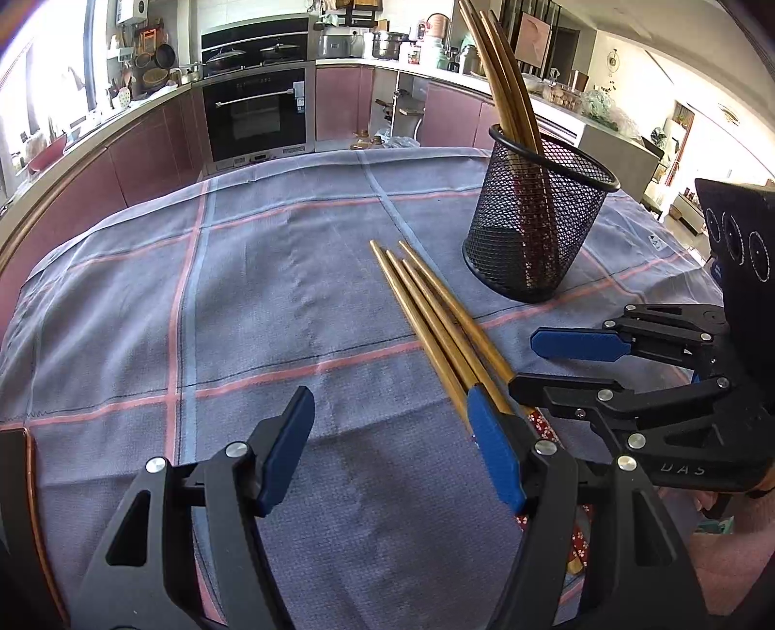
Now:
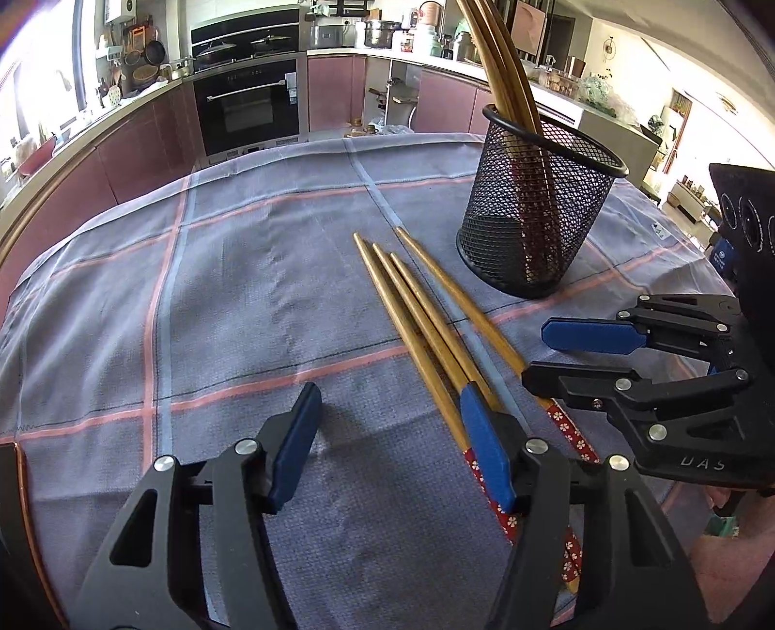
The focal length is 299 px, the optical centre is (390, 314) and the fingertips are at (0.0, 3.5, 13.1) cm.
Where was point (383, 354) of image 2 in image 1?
[397, 348]
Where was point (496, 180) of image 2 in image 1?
[499, 194]
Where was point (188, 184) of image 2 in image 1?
[207, 188]
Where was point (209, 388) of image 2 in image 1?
[235, 377]
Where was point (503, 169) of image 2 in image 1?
[506, 184]
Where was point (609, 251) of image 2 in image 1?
[606, 261]
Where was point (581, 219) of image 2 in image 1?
[576, 230]
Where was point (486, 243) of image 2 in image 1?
[490, 251]
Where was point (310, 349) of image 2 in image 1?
[331, 342]
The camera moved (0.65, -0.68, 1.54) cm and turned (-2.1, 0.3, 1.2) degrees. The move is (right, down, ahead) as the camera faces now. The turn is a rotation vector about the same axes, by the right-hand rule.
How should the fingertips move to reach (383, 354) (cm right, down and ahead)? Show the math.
Same point in image 1: (397, 348)
Lens distortion: small
With the camera's turn undone = (397, 348) rotated by (2.1, -0.3, -1.2) degrees = (396, 337)
Disparity in y = 337 - 354 = -17 px
Pixels from centre = 337 - 314 = 23 px
Depth = (focal length * move down - pixels from centre * move ahead) / disparity = (299 * (-0.68) - 23 * 1.54) / (-17) = (-203.32 - 35.42) / (-17) = -238.74 / (-17) = 14.0 cm
Right of the camera = (x - centre x) * depth / focal length = (383 - 390) * 14.0 / 299 = -0.3 cm
Down from the camera = (y - centre y) * depth / focal length = (354 - 314) * 14.0 / 299 = 1.9 cm
From the fingertips = (right, down, depth) - fingertips = (-0.3, 1.9, 14.0) - (0.0, 3.5, 13.1) = (-0.3, -1.6, 0.9) cm
If I closed now, would that point be between the fingertips? maybe
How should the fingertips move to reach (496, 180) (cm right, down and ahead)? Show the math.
Same point in image 1: (499, 194)
Lens distortion: too large to triangulate
Depth by eye: about 13.6 cm
Right of the camera: about 5.4 cm
Down from the camera: about -6.9 cm
From the fingertips = (right, down, depth) - fingertips = (5.4, -6.9, 13.6) - (0.0, 3.5, 13.1) = (5.4, -10.4, 0.5) cm
If I closed now, would that point be between the fingertips? no
